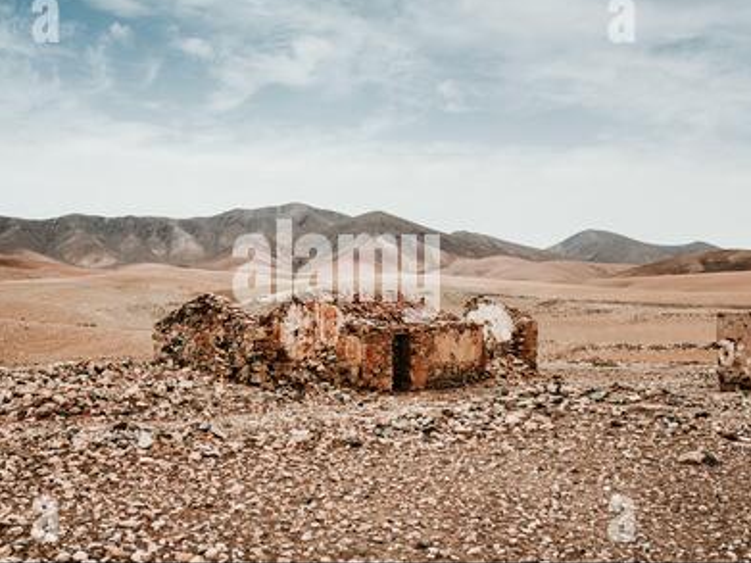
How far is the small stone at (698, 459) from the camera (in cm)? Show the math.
Edges: (678, 458), (720, 460)
True span ~ 38.0 cm
Span in the image = sqrt((720 - 678)**2 + (460 - 458)**2) = 42 px
Focal length ~ 770 px
Distance from the camera = focal length * true span / span in the image = 770 * 38.0 / 42 = 696.7 cm
